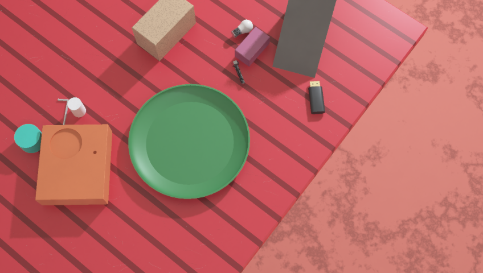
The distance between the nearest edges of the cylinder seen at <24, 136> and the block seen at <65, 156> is 5 mm.
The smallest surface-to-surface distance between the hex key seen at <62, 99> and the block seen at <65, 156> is 7 mm.
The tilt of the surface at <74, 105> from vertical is 90°.
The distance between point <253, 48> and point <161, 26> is 136 mm.
